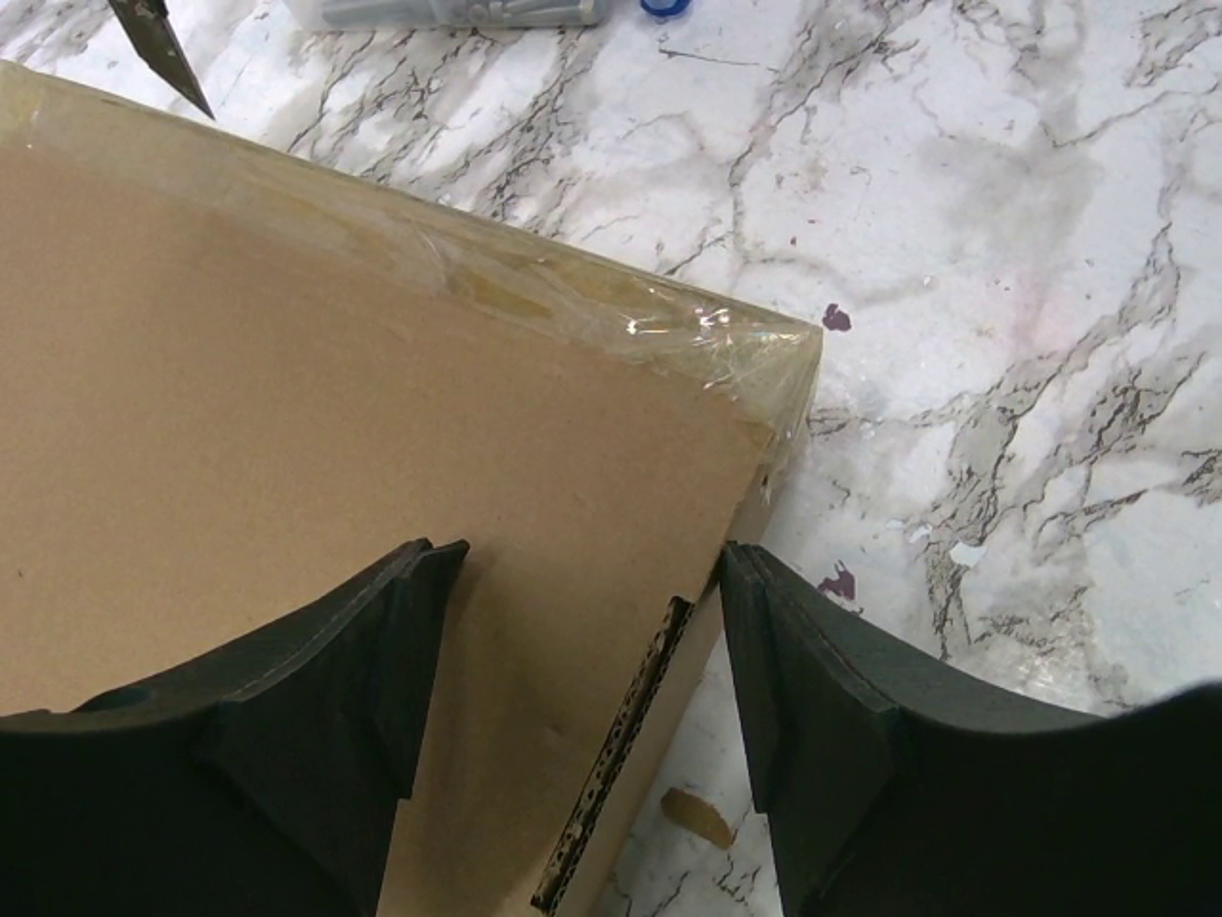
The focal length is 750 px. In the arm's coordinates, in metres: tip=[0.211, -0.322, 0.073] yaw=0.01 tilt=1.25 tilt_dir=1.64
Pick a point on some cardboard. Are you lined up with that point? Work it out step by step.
Cardboard: pixel (281, 367)
Spot straight below the gripper: (583, 562)
Gap right in the image: about -0.073 m
Gap up in the image: about 0.048 m
Image right, in the arm's axes = (cos(yaw), sin(yaw)) = (cos(0.01), sin(0.01)) = (1.000, 0.010)
Image up, in the arm's axes = (-sin(yaw), cos(yaw)) = (-0.010, 1.000)
Move = gap right * image right + gap up * image up = -0.073 * (1.000, 0.010) + 0.048 * (-0.010, 1.000) = (-0.073, 0.047) m
New position = tip + move = (0.211, -0.322) + (-0.073, 0.047) = (0.138, -0.275) m
Length of the move = sqrt((-0.073)^2 + 0.047^2) = 0.087 m
Lined up (within 0.02 m)? 0.087 >= 0.02, so no
